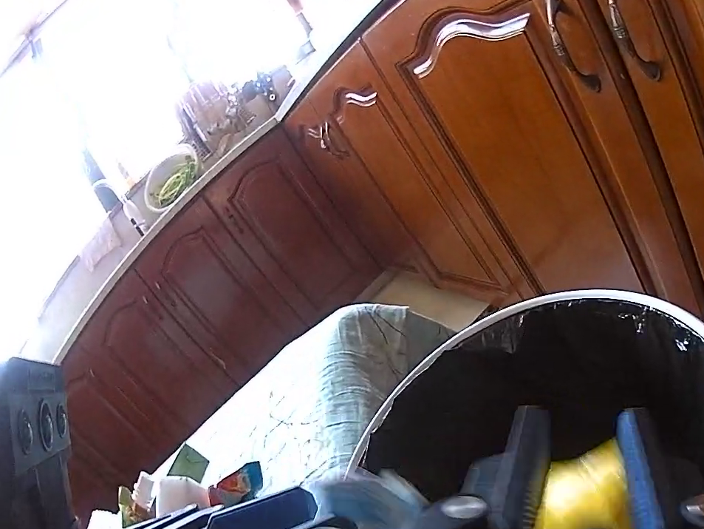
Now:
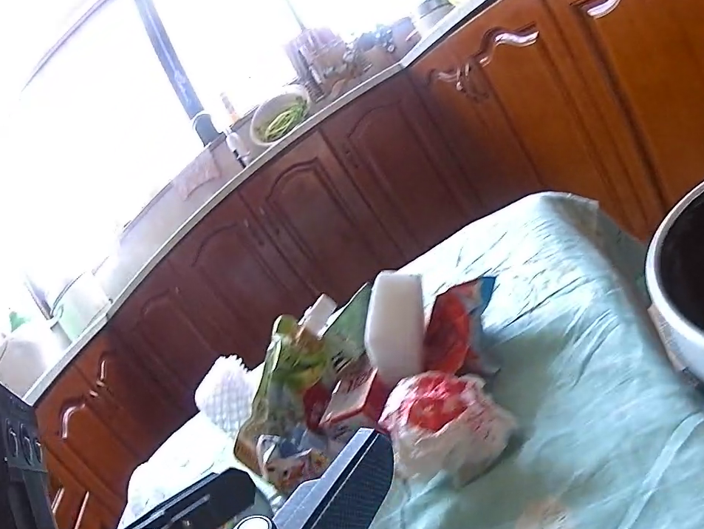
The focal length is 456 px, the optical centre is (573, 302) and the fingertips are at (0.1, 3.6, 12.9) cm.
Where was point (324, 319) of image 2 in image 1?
[149, 494]
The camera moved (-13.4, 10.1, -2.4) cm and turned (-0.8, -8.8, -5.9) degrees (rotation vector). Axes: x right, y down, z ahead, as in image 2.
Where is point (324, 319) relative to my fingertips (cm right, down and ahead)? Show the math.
Match in image 1: (149, 494)
Lens distortion: too large to triangulate
Estimated depth ≈ 28.6 cm
Right of the camera ≈ -17.5 cm
Down from the camera ≈ 1.2 cm
From the fingertips = (right, down, depth) − fingertips = (-17.5, 1.2, 28.6) − (0.1, 3.6, 12.9) = (-17.6, -2.4, 15.7) cm
Between the fingers? no
